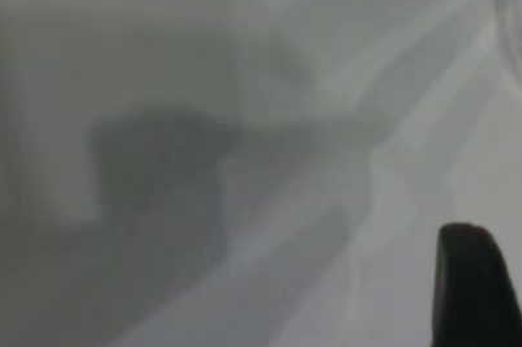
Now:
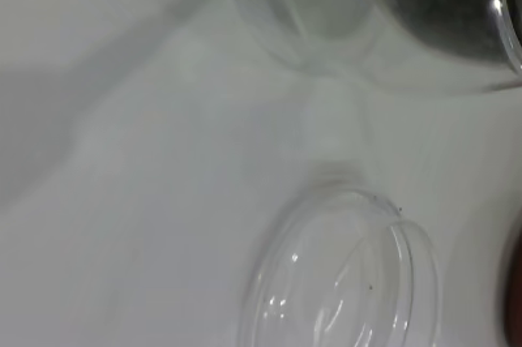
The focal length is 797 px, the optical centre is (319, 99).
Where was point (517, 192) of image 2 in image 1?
out of view
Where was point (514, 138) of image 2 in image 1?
out of view
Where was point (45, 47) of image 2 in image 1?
out of view
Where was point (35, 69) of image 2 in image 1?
out of view
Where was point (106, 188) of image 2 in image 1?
out of view
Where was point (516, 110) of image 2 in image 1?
out of view
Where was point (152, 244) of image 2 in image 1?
out of view
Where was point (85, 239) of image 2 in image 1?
out of view
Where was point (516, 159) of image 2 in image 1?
out of view
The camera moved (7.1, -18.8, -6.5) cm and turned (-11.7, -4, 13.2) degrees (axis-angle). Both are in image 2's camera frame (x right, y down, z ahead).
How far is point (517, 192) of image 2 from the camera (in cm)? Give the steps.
Match in image 1: out of view, so can't triangulate
Estimated depth ~ 40.5 cm
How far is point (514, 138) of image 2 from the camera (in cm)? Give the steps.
Match in image 1: out of view, so can't triangulate
Estimated depth ~ 39.8 cm
